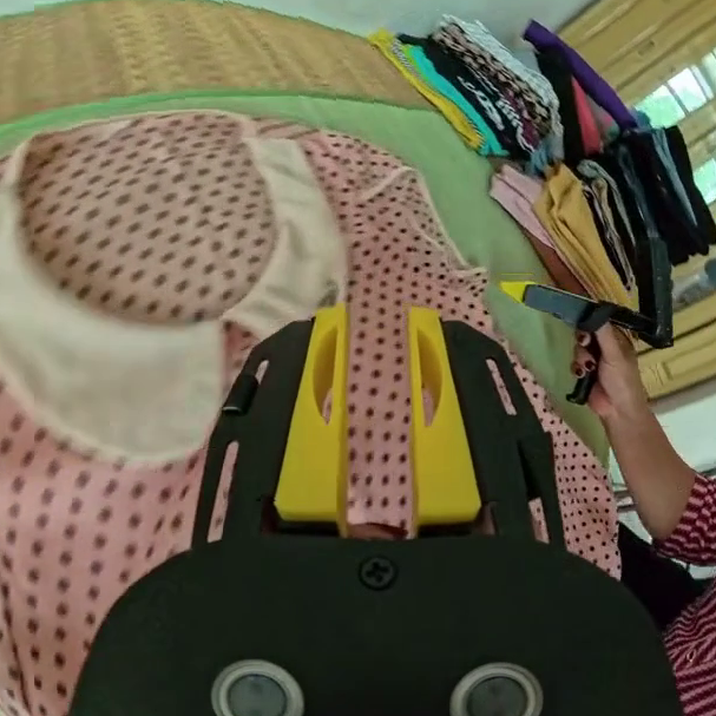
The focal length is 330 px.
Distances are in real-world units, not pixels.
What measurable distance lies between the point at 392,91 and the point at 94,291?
2.083 feet

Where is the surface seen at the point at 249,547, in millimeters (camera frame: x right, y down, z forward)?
(-20, 35, 55)

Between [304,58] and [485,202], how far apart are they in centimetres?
41.1

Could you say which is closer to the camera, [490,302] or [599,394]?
[599,394]

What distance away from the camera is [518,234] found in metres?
0.581

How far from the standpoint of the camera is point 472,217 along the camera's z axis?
19.34 inches

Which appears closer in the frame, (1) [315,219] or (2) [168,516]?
(2) [168,516]

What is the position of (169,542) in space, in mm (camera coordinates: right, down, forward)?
(-105, 103, 154)

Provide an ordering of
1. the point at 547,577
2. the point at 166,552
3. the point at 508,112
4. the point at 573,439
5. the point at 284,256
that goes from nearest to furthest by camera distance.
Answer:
the point at 547,577
the point at 166,552
the point at 284,256
the point at 573,439
the point at 508,112

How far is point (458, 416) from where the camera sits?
3.24 inches

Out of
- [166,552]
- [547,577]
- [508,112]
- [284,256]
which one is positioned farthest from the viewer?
[508,112]

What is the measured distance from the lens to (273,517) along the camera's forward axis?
0.223 ft

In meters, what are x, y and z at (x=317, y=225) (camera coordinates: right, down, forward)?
(-0.037, -0.117, 0.281)

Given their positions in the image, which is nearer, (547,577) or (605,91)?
(547,577)

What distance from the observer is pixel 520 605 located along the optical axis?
0.043 metres

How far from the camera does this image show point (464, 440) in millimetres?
77

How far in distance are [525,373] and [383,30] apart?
86.4 cm

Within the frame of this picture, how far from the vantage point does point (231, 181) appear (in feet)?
0.827

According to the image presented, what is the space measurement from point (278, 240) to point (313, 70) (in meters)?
0.372

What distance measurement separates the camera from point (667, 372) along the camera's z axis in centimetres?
120.3

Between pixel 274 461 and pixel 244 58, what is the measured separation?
0.501 m

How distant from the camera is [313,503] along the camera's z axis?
6.8 cm

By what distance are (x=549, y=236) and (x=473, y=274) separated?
0.300m
